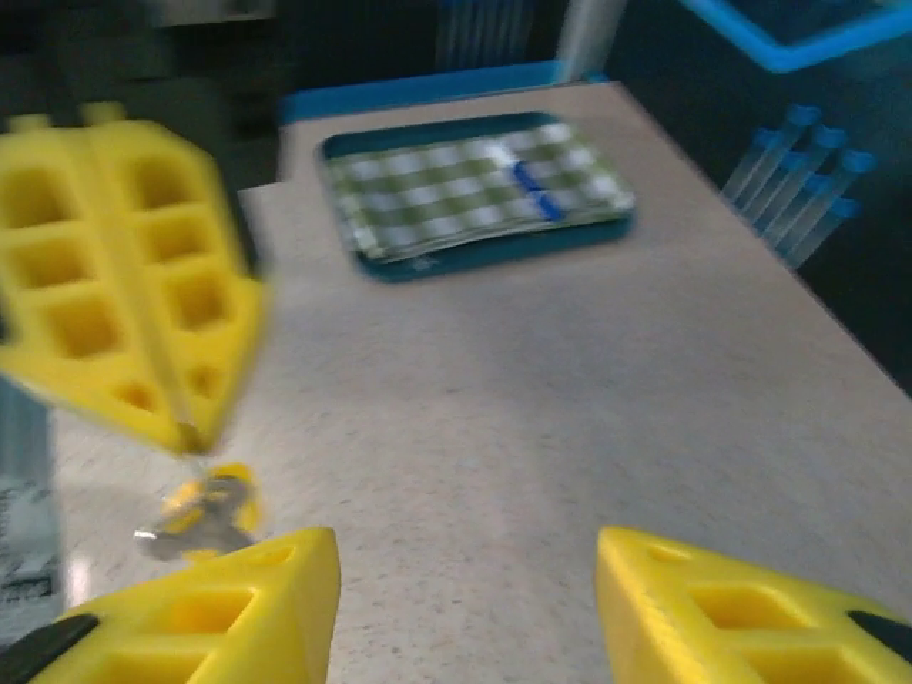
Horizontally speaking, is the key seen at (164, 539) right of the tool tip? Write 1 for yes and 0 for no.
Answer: 0
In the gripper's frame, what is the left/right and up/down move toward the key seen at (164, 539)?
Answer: It's 0.067 m to the left and 0.020 m down in the gripper's frame.
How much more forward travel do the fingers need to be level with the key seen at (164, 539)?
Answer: 0.023 m or so.
